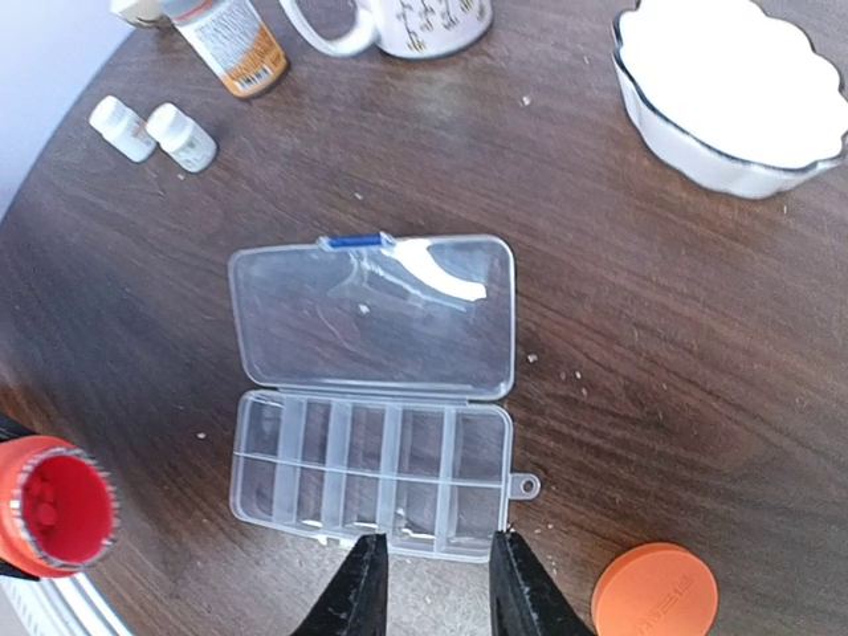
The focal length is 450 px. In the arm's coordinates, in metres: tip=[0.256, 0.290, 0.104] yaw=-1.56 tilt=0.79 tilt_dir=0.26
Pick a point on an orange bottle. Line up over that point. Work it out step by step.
Orange bottle: at (57, 500)
Spot straight below the gripper: (489, 515)
Offset right in the picture: about -0.118 m
Offset up in the picture: about -0.001 m
Picture right, in the arm's axes = (cos(yaw), sin(yaw)) = (cos(-1.56), sin(-1.56)) = (0.011, -1.000)
Picture up, in the arm's axes = (-sin(yaw), cos(yaw)) = (1.000, 0.011)
Move = offset right * picture right + offset up * picture up = -0.118 * (0.011, -1.000) + (-0.001) * (1.000, 0.011) = (-0.002, 0.118) m
Goal = tip + move = (0.256, 0.290) + (-0.002, 0.118) = (0.254, 0.408) m
Distance to move = sqrt((-0.002)^2 + 0.118^2) = 0.118 m
Lined up before the move (within 0.02 m)? 0.118 >= 0.02, so no
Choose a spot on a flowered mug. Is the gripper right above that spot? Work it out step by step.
Flowered mug: at (414, 29)
Spot straight below the gripper: (489, 515)
Offset right in the picture: about -0.024 m
Offset up in the picture: about 0.265 m
Picture right, in the arm's axes = (cos(yaw), sin(yaw)) = (cos(-1.56), sin(-1.56)) = (0.011, -1.000)
Picture up, in the arm's axes = (-sin(yaw), cos(yaw)) = (1.000, 0.011)
Move = offset right * picture right + offset up * picture up = -0.024 * (0.011, -1.000) + 0.265 * (1.000, 0.011) = (0.265, 0.027) m
Goal = tip + move = (0.256, 0.290) + (0.265, 0.027) = (0.521, 0.317) m
Distance to move = sqrt(0.265^2 + 0.027^2) = 0.266 m
Lined up (within 0.02 m)? 0.266 >= 0.02, so no
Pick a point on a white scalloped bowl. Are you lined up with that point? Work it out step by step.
White scalloped bowl: at (737, 113)
Spot straight below the gripper: (489, 515)
Offset right in the picture: about 0.137 m
Offset up in the picture: about 0.165 m
Picture right, in the arm's axes = (cos(yaw), sin(yaw)) = (cos(-1.56), sin(-1.56)) = (0.011, -1.000)
Picture up, in the arm's axes = (-sin(yaw), cos(yaw)) = (1.000, 0.011)
Move = offset right * picture right + offset up * picture up = 0.137 * (0.011, -1.000) + 0.165 * (1.000, 0.011) = (0.167, -0.135) m
Goal = tip + move = (0.256, 0.290) + (0.167, -0.135) = (0.423, 0.155) m
Distance to move = sqrt(0.167^2 + (-0.135)^2) = 0.215 m
Lined up (within 0.02 m)? 0.215 >= 0.02, so no
